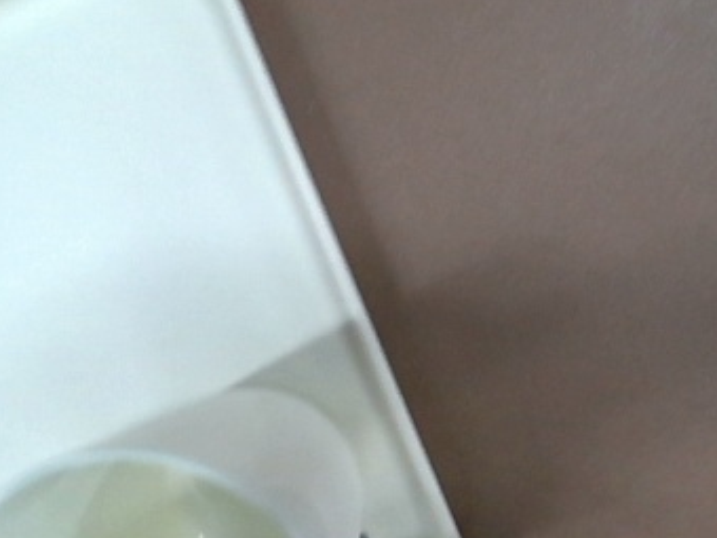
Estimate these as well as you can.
depth to the spot at column 306, row 306	217 millimeters
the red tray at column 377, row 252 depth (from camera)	no red tray in this image
camera-to-spot at column 26, row 43 distance	222 millimeters
